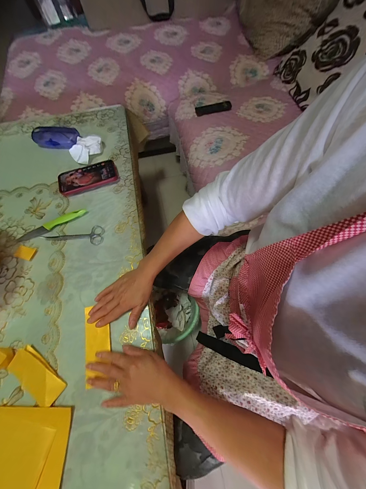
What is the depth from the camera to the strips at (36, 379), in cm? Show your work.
Edge pixels: (14, 353), (56, 399)
True size parallel to the image plane ≈ 11.9 cm
Size in pixels = √((56 - 14)² + (399 - 353)²) = 62 px
Focal length ≈ 180 px
Depth = focal length · true size / size in pixels = 180 · 11.9 / 62 = 34.5 cm
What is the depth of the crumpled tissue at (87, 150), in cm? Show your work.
Edge pixels: (68, 150), (102, 150)
True size parallel to the image plane ≈ 10.4 cm
Size in pixels = 102 - 68 = 34 px
Depth = focal length · true size / size in pixels = 180 · 10.4 / 34 = 55.1 cm
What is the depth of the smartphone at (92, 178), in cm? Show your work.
Edge pixels: (58, 186), (117, 170)
True size parallel to the image plane ≈ 18.0 cm
Size in pixels = √((117 - 58)² + (186 - 170)²) = 61 px
Depth = focal length · true size / size in pixels = 180 · 18.0 / 61 = 53.1 cm
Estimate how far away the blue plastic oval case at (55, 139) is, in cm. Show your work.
Edge pixels: (31, 135), (80, 136)
True size parallel to the image plane ≈ 16.1 cm
Size in pixels = √((80 - 31)² + (136 - 135)²) = 49 px
Depth = focal length · true size / size in pixels = 180 · 16.1 / 49 = 59.1 cm
